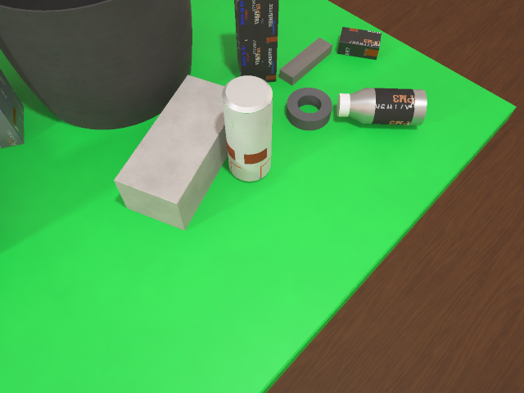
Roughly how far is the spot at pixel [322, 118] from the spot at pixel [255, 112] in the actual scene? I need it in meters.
0.166
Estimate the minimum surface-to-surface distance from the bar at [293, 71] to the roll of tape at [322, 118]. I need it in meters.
0.026
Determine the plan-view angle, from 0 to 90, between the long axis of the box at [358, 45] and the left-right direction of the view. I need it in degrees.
13
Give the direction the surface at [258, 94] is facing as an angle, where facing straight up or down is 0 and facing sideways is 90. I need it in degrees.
0
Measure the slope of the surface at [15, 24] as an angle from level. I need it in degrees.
90
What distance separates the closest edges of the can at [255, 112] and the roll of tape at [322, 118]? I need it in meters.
0.061
